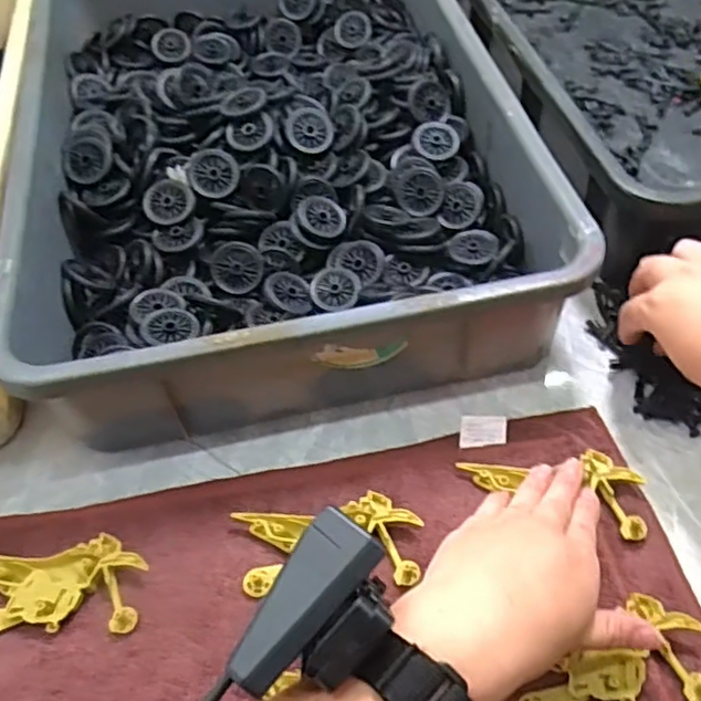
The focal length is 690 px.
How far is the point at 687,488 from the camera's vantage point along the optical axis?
40.4 centimetres

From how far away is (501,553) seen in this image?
29.9cm

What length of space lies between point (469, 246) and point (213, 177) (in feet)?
0.660

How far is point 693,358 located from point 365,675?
240 millimetres

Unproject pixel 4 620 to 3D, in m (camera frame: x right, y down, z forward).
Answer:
(-0.188, 0.148, 0.377)

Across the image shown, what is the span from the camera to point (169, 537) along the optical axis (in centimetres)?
40.5

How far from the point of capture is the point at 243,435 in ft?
1.505

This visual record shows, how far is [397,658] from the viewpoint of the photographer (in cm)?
24.3

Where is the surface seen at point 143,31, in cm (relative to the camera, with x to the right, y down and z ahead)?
(-20.5, -31.5, 72.6)

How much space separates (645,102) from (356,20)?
0.969 ft

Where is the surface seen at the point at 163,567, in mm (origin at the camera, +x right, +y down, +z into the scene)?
(-107, 125, 392)

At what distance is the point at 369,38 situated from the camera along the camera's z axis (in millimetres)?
714

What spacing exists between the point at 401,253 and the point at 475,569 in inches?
11.44

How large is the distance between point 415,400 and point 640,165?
313 mm

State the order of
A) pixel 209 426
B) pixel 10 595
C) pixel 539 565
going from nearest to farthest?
pixel 539 565, pixel 10 595, pixel 209 426

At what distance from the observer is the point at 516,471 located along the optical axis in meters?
0.404

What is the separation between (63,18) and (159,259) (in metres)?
0.328

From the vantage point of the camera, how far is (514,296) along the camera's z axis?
0.400 metres

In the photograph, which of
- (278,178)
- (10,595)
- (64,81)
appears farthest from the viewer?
(64,81)

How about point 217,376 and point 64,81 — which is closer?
point 217,376

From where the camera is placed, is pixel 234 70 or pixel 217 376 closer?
pixel 217 376

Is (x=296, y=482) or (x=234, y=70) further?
(x=234, y=70)

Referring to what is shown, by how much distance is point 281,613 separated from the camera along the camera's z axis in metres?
0.241
